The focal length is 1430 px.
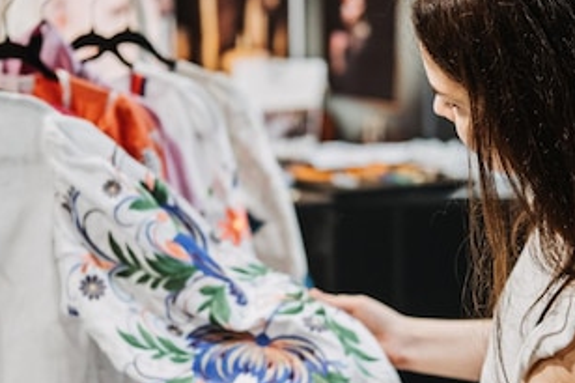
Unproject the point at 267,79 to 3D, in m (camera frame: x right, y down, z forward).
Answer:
(-0.07, -0.38, 4.85)

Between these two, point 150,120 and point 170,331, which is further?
point 150,120

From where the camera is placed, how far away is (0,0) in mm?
3894

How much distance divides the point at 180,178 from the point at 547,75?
1056 mm

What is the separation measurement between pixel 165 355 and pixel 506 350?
1.35ft

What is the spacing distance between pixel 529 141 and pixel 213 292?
0.49 m

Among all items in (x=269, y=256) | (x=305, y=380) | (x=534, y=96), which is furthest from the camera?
(x=269, y=256)

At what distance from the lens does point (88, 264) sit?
173 cm

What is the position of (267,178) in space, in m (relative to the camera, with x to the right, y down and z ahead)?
(-0.04, -0.02, 2.68)

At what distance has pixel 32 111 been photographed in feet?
5.83

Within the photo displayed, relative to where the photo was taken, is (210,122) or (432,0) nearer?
(432,0)

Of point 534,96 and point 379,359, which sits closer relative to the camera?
point 534,96

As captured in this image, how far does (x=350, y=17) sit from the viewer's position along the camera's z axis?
4.81 m

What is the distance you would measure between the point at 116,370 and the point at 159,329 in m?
0.15

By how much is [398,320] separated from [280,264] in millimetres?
708

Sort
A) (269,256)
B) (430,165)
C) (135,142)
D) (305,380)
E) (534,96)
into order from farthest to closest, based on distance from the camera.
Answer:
(430,165)
(269,256)
(135,142)
(305,380)
(534,96)

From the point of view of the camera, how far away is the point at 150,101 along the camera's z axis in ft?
8.04

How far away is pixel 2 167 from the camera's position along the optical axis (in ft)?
5.82

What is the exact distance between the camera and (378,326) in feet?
6.65

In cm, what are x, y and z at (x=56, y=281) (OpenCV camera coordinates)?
(-29, 11, 177)

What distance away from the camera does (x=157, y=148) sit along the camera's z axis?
88.0 inches

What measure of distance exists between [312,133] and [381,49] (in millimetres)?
361

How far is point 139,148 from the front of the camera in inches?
84.5
